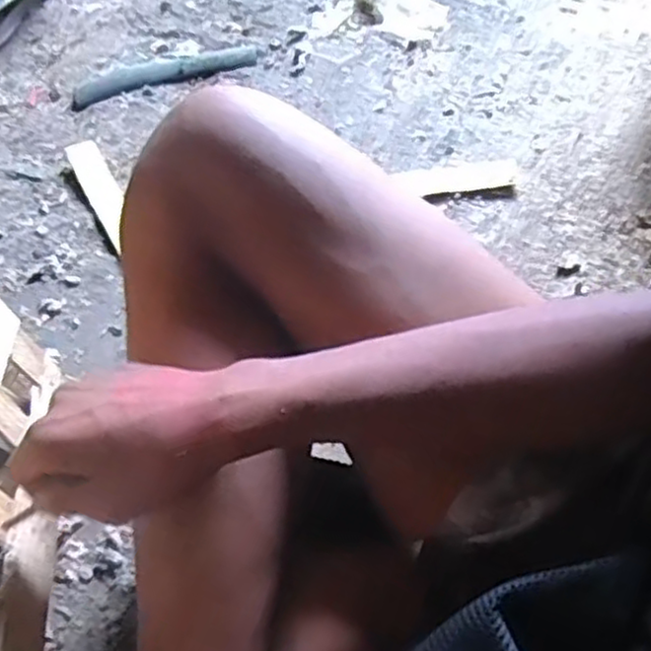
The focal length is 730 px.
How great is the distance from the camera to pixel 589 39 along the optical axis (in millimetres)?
776

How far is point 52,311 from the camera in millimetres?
646

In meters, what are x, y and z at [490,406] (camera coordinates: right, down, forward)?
(0.081, 0.040, 0.354)

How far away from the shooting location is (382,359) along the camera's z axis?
360 millimetres

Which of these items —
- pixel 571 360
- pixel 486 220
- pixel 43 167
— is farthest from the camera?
pixel 43 167

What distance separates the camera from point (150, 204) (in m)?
0.423

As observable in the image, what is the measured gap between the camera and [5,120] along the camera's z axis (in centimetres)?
78.1

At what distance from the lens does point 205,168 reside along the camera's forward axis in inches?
16.34

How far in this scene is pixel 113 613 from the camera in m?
0.532

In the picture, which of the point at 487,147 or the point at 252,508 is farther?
the point at 487,147

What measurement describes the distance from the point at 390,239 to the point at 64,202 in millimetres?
416

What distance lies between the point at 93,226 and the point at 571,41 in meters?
0.524

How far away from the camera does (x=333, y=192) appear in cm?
41.9

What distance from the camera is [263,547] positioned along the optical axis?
0.407m

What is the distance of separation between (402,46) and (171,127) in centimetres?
43.9

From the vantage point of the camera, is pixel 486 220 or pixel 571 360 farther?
pixel 486 220

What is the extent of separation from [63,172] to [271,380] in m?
0.475

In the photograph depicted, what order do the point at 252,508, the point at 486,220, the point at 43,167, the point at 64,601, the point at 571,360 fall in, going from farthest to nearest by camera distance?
the point at 43,167
the point at 486,220
the point at 64,601
the point at 252,508
the point at 571,360

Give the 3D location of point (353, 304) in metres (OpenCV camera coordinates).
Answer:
(0.016, -0.012, 0.420)

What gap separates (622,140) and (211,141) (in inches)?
17.95

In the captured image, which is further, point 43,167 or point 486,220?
point 43,167

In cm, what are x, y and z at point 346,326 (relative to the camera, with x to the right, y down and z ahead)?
(1.2, 0.1, 42.3)

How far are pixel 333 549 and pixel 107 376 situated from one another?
0.164 metres
